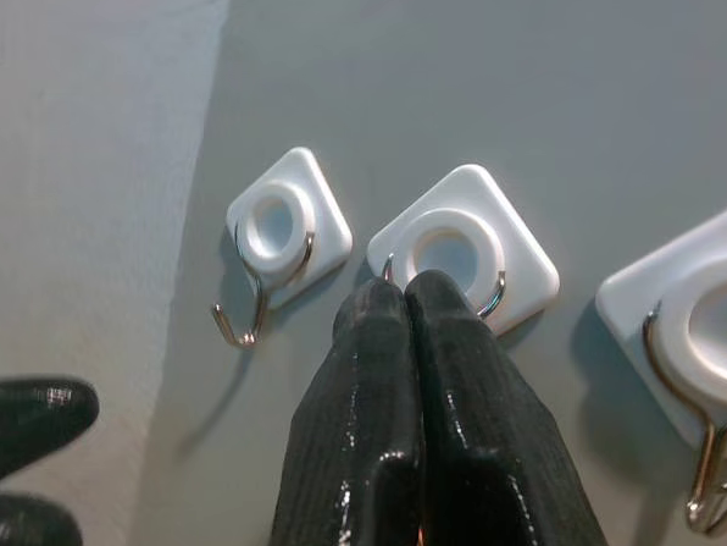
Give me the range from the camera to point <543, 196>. Somewhere near 11.5cm.
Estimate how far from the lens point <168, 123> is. Maybe 20.6cm.
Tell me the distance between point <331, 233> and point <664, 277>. About 8.5cm.
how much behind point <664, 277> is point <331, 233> Point <331, 233> sits 4.6cm further back.
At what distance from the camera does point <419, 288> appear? That's 9.9cm.
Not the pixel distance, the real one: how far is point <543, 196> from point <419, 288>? The distance is about 4.1cm.
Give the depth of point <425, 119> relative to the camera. 13.5cm from the camera.
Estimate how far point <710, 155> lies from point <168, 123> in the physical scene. About 19.0cm apart.
